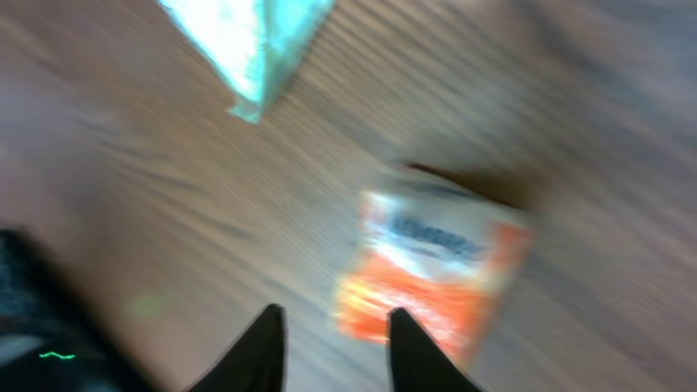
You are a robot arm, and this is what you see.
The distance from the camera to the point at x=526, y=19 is 114 mm.
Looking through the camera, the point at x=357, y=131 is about 153 mm away.
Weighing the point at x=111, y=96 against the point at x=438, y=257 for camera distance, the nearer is the point at x=438, y=257.
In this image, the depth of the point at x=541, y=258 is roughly 132 mm.
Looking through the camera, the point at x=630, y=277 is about 120 mm away.
